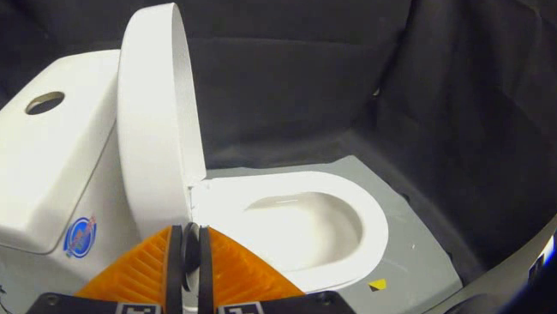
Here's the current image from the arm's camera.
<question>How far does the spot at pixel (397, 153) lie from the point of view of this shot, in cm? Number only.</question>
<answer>138.0</answer>
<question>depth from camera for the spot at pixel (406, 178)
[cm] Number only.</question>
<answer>138.9</answer>
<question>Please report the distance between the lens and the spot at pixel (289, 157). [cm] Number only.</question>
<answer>144.4</answer>
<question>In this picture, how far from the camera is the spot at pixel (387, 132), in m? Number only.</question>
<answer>1.377</answer>
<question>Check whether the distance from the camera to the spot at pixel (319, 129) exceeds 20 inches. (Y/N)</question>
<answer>Y</answer>
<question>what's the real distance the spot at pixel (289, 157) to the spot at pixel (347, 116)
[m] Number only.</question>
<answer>0.381</answer>
